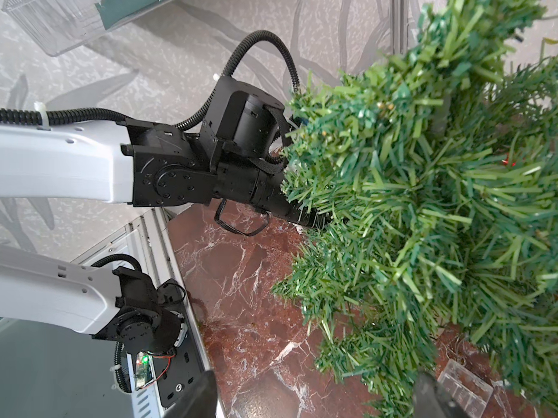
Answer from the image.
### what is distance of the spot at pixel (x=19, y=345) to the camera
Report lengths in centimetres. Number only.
61.0

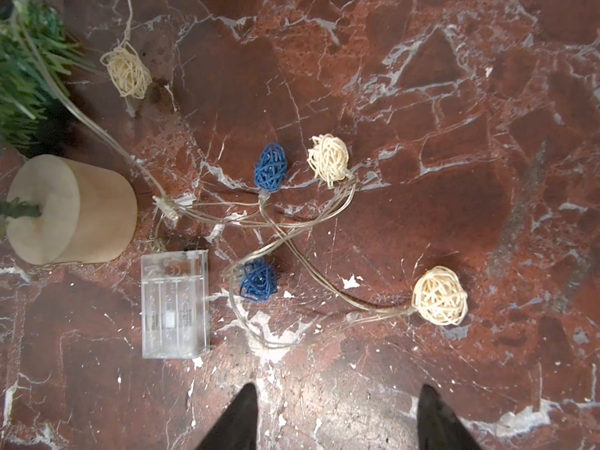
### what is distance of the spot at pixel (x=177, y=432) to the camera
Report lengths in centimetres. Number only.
26.1

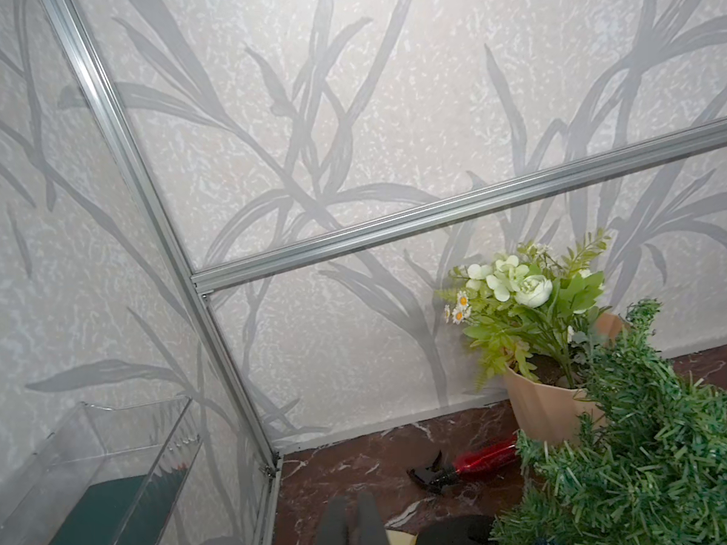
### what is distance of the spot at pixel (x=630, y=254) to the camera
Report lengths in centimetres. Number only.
77.2

